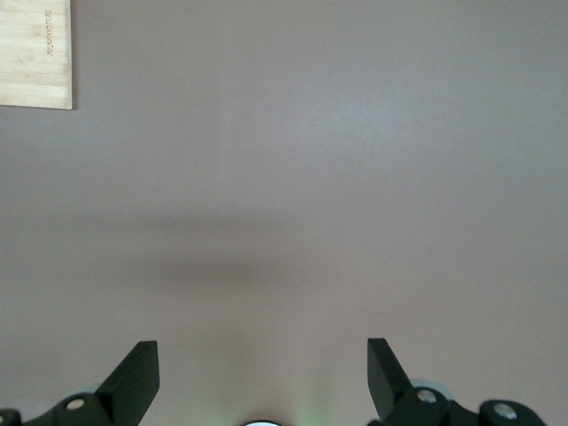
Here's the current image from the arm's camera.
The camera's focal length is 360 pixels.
Does the board at (x=29, y=50) lie beyond 40 cm of the camera?
A: Yes B: No
-> A: Yes
Estimate the true distance between the board at (x=29, y=50) and the spot at (x=265, y=38).
A: 10.0 cm B: 15.8 cm C: 39.8 cm D: 25.1 cm
-> C: 39.8 cm
Estimate how far from the lens the spot at (x=96, y=271) is.
A: 66.6 cm B: 96.2 cm C: 200.7 cm D: 139.0 cm
-> A: 66.6 cm
distance from camera to the spot at (x=25, y=322)?
A: 127.3 cm B: 236.0 cm C: 68.7 cm
-> C: 68.7 cm
From the camera, how far is the spot at (x=317, y=108)?
A: 61.0 cm B: 31.6 cm
-> A: 61.0 cm
Taking depth into account, what's the distance between the spot at (x=67, y=284) and the spot at (x=25, y=322)?
A: 4.0 cm B: 6.9 cm C: 12.1 cm
-> C: 12.1 cm
What is the distance between the camera and the spot at (x=536, y=24)?
A: 126.7 cm B: 26.4 cm C: 57.9 cm
-> C: 57.9 cm
From the camera, how far is the spot at (x=265, y=38)?
A: 59.5 cm B: 14.2 cm C: 29.1 cm D: 6.9 cm
-> A: 59.5 cm
